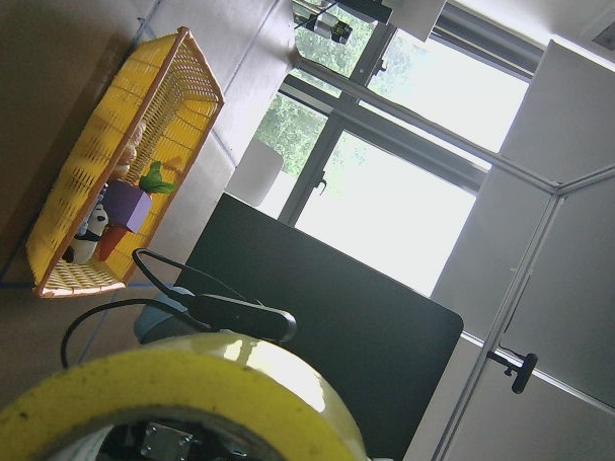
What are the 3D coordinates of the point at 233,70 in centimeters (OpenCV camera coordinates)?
(-16.3, -35.2, 104.3)

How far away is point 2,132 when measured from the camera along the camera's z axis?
49.9cm

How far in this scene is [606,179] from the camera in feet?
4.083

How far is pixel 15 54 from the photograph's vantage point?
0.466 meters

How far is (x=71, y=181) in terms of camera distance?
614 millimetres

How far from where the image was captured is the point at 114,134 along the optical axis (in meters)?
0.613

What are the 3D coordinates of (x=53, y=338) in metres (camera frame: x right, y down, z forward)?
(-0.450, 0.192, 0.837)

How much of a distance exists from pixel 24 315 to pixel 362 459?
2.434 feet

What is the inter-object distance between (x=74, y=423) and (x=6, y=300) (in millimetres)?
659

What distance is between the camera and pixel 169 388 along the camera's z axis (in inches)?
4.21

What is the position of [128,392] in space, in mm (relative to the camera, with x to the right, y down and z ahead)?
(-41, 37, 108)

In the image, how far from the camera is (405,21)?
1.346 meters

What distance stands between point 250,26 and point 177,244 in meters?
0.589

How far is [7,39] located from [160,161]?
16.12 inches

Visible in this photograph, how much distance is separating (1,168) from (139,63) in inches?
8.59

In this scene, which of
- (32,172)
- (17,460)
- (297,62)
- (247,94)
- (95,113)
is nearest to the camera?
(17,460)

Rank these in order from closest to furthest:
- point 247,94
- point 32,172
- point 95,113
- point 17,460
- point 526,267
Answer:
point 17,460 < point 32,172 < point 95,113 < point 247,94 < point 526,267

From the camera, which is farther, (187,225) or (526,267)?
(526,267)

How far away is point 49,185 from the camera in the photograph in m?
0.621

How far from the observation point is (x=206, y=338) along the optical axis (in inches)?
4.80

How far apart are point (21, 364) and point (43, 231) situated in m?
0.300

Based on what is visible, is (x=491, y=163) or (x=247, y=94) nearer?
(x=247, y=94)

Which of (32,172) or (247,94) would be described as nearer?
(32,172)
